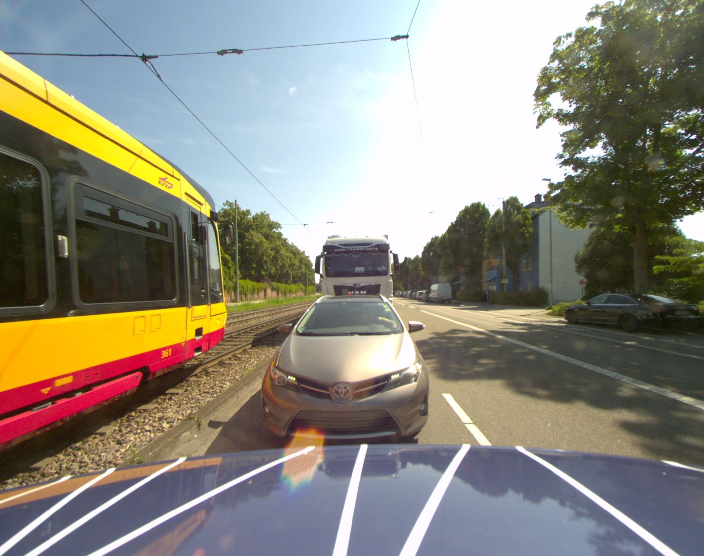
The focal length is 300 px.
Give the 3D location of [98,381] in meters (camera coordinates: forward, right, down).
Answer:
(3.15, -2.56, 1.06)

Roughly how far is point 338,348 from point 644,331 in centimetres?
1435

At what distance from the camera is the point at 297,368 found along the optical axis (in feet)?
10.4

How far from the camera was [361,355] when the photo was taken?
3234 millimetres

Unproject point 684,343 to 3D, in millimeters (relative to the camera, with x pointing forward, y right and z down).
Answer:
(8864, 10390, 2032)

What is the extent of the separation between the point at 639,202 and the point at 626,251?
26.8 feet

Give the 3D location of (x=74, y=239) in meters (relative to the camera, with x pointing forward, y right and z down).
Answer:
(3.01, -2.62, -0.35)

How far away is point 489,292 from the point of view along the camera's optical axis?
121 ft

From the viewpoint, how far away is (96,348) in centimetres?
311

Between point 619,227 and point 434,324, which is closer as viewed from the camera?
point 434,324

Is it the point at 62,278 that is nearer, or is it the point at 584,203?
the point at 62,278

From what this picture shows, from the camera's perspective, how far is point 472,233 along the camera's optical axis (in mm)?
38454

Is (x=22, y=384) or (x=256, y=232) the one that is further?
(x=256, y=232)

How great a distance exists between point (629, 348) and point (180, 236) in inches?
442

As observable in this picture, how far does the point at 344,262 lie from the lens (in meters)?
12.3

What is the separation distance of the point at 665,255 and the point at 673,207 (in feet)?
24.1

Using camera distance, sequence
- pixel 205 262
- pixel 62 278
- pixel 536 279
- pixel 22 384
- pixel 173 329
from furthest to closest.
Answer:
pixel 536 279, pixel 205 262, pixel 173 329, pixel 62 278, pixel 22 384

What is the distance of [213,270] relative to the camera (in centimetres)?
620

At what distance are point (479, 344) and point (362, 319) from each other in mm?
5291

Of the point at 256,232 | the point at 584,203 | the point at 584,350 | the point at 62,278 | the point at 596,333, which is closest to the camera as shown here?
the point at 62,278

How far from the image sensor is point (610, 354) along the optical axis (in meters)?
7.01

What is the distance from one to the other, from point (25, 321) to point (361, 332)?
3.59m

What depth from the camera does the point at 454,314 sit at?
64.2ft
